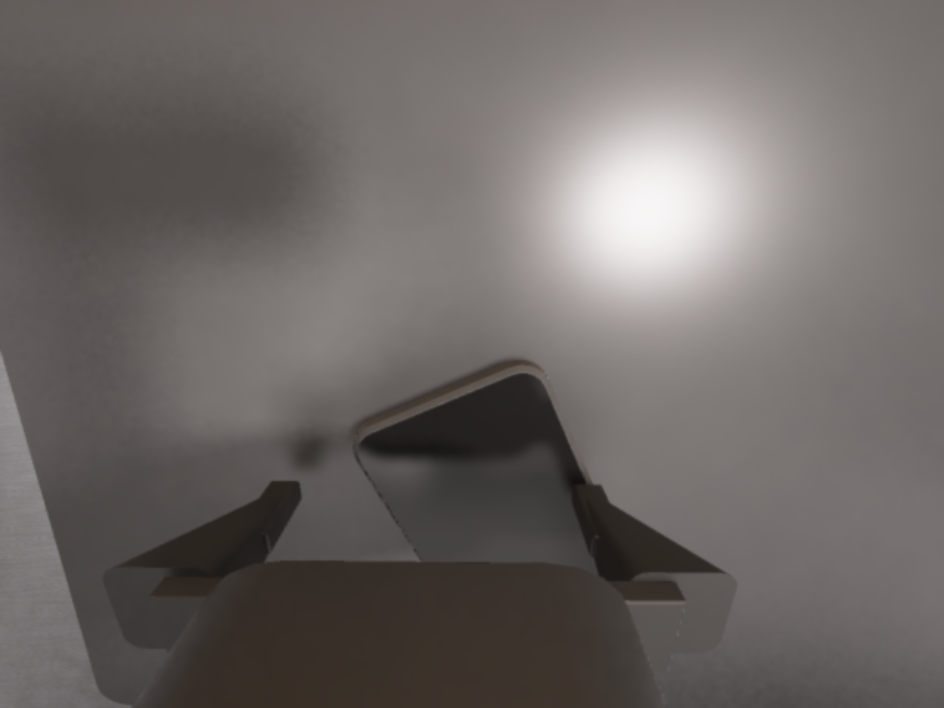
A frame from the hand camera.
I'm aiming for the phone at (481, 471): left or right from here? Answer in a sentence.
Aligning the TCP with the phone at (481, 471) requires a shift to the right.
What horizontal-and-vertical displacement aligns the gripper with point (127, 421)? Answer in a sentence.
To point right at point (127, 421), I need to shift 10 cm to the left and 2 cm up.
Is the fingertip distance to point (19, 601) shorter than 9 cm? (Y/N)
N
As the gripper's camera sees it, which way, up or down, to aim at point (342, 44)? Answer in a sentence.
Per the wrist feed, pointing the jaws at point (342, 44) needs a move up.
